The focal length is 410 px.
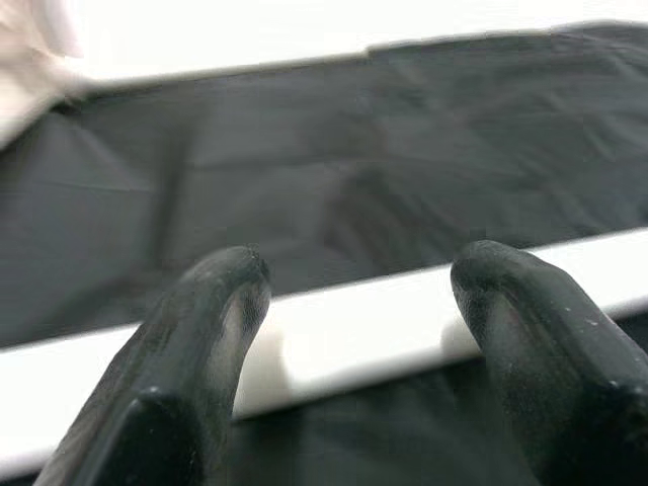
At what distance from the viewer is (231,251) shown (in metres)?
0.092

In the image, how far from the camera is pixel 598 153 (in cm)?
30.0

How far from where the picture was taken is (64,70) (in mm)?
467

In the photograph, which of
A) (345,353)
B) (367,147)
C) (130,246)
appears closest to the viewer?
(345,353)

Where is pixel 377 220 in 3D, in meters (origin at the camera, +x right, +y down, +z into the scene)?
(0.031, -0.012, 0.248)

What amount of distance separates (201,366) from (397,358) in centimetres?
9.1

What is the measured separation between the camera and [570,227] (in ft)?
0.768

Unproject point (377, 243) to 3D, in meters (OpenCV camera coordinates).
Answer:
(0.028, 0.002, 0.228)

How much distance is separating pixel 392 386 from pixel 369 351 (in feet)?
0.066

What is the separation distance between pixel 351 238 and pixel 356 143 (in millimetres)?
138

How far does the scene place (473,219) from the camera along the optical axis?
24.5cm

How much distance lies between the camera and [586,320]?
6.3 centimetres

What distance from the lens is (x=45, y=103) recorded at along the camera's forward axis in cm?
41.6

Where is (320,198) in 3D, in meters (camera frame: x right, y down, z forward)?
(-0.004, -0.027, 0.271)

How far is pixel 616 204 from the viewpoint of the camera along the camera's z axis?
25.0 cm

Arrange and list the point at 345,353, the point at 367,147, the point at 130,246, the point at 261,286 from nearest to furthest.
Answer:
1. the point at 261,286
2. the point at 345,353
3. the point at 130,246
4. the point at 367,147

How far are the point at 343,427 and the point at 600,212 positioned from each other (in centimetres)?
20.9

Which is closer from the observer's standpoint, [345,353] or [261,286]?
[261,286]

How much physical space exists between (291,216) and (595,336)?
20.6 cm

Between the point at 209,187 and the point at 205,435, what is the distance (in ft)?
0.809

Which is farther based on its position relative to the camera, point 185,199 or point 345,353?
point 185,199

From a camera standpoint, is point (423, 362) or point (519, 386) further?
point (423, 362)

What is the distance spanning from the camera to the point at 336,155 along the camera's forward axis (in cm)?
32.6
